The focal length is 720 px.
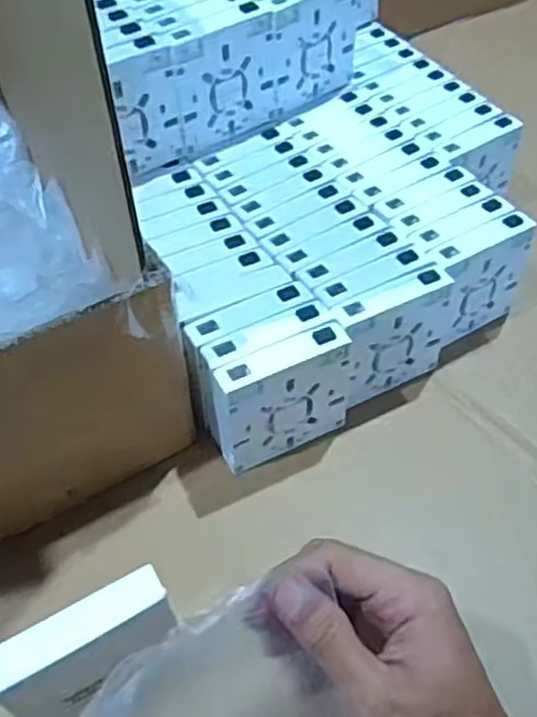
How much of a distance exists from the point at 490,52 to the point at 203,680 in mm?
756

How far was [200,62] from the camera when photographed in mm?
520

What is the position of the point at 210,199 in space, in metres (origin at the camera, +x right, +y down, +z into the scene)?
(-0.042, -0.115, 0.527)

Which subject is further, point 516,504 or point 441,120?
point 441,120

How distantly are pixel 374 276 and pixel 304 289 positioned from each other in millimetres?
47

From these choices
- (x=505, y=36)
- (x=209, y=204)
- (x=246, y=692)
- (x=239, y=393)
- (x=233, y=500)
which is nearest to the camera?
(x=246, y=692)

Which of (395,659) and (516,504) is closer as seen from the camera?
(395,659)

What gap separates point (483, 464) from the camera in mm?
466

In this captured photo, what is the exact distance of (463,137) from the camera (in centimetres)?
57.4

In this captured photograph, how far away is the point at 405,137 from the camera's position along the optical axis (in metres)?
0.576

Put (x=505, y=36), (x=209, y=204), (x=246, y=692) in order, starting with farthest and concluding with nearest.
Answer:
1. (x=505, y=36)
2. (x=209, y=204)
3. (x=246, y=692)

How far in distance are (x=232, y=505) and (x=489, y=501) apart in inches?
6.46

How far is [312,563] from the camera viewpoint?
29.8 centimetres

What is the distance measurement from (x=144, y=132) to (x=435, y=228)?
0.220 metres

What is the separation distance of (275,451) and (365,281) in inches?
4.96

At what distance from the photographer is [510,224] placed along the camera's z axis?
50.1 cm

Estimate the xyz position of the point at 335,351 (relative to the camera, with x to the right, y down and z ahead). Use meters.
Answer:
(0.041, -0.004, 0.439)

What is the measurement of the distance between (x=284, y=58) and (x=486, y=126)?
0.171 m

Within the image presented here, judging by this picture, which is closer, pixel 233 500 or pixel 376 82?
pixel 233 500

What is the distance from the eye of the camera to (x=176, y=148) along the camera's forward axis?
55.0 centimetres

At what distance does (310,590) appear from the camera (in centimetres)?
29.3

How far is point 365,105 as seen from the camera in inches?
23.90

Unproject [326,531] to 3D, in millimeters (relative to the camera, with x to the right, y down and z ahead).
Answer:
(37, 110, 449)
